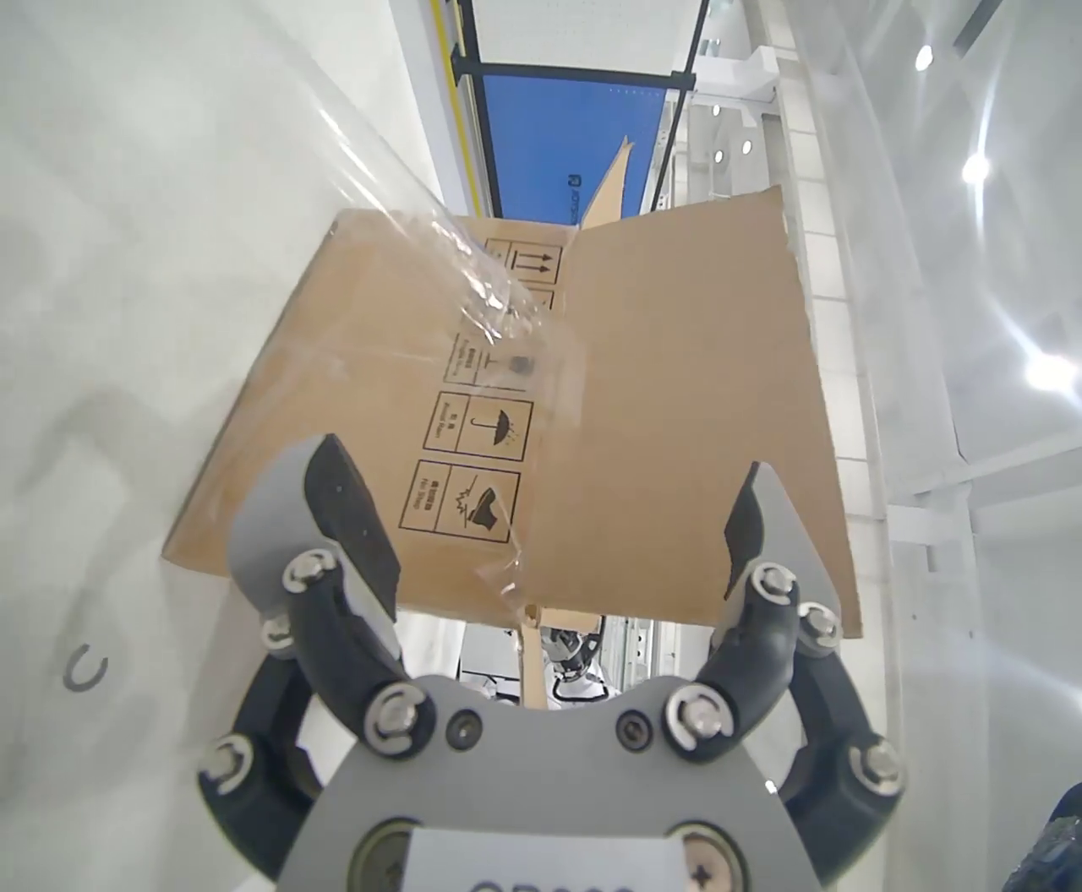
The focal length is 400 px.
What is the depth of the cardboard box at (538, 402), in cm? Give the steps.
True size ≈ 28.5 cm
Edge pixels: (241, 393), (825, 412)
Size in pixels = √((825 - 241)² + (412 - 393)²) = 584 px
Distance from the camera = focal length × true size / size in pixels = 400 × 28.5 / 584 = 19.5 cm
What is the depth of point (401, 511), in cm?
18.7
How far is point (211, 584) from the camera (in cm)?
20.0
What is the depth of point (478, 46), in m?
1.805
